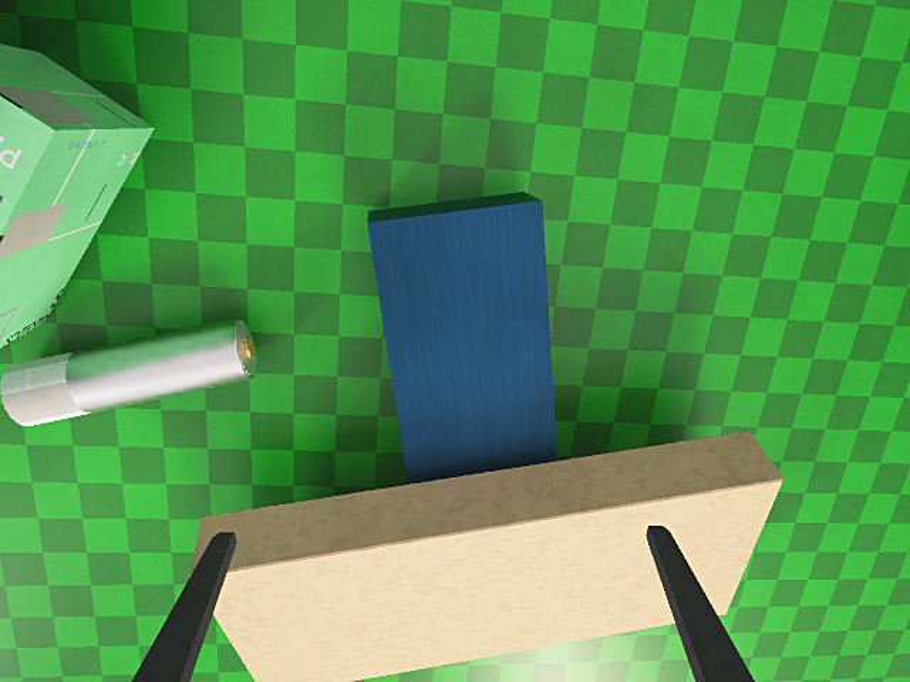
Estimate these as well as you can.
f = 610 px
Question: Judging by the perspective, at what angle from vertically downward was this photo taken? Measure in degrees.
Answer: 21

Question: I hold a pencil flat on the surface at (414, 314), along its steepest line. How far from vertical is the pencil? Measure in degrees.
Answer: 90

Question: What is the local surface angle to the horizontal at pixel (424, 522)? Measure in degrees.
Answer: 71

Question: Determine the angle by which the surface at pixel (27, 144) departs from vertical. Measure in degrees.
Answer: 90

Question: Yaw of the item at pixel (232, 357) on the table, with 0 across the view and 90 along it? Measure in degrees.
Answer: 10

